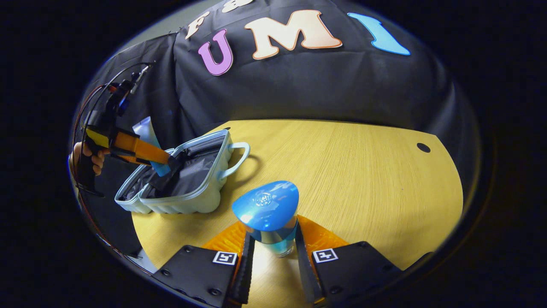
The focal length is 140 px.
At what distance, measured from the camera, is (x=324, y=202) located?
0.215 meters

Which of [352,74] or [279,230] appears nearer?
[279,230]

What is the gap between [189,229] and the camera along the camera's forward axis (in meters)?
0.211

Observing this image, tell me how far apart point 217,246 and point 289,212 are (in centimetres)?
6.2

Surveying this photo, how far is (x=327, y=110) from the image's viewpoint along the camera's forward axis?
18.49 inches

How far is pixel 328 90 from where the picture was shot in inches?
16.17

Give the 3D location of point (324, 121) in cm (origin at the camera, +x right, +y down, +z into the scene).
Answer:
(21.1, -17.1, 50.8)

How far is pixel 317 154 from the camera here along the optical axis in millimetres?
337

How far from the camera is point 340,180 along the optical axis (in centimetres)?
24.5

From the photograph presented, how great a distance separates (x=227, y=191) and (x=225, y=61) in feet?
2.195

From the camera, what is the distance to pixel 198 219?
23.6cm

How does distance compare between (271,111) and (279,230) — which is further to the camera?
(271,111)

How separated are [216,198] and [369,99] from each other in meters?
0.564

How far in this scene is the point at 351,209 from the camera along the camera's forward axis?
184mm

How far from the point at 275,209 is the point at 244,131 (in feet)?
1.898

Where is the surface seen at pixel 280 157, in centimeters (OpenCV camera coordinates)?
(1.9, -0.3, 36.3)

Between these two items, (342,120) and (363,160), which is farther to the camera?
(342,120)
